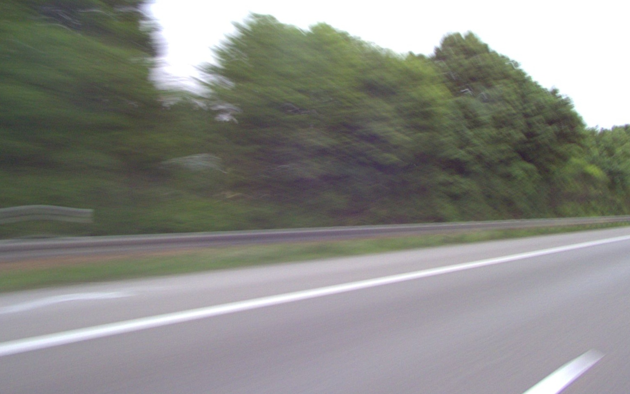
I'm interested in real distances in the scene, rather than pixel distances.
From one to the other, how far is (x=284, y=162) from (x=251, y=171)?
1703 millimetres

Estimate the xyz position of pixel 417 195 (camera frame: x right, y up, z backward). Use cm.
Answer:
(562, 9, -2232)

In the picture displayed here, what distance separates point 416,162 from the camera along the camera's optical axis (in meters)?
23.0

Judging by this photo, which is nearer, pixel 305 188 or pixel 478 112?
pixel 305 188

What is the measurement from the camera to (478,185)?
26.4m

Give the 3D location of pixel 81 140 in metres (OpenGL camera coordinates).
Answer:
(-7.47, 1.72, -12.84)

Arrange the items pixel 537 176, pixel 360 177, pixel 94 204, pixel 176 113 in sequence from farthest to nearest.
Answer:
1. pixel 537 176
2. pixel 360 177
3. pixel 176 113
4. pixel 94 204

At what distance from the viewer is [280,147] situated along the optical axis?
1786cm

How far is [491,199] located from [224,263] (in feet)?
73.6

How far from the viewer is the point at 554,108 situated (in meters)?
31.3

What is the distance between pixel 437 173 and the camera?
2311 cm

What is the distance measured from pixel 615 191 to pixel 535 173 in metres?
22.6

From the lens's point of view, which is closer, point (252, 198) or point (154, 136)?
point (154, 136)

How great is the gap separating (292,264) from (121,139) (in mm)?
6832

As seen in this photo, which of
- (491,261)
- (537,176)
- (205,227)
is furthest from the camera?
(537,176)

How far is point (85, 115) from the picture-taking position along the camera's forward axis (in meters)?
12.1

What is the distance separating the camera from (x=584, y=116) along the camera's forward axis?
33446mm

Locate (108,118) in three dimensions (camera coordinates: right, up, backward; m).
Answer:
(-6.15, 2.26, -12.01)

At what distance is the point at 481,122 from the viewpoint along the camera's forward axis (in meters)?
25.5

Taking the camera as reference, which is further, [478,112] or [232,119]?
[478,112]

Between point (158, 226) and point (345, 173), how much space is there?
8.87 metres

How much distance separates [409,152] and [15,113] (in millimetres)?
15953

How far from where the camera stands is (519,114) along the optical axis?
2814 cm
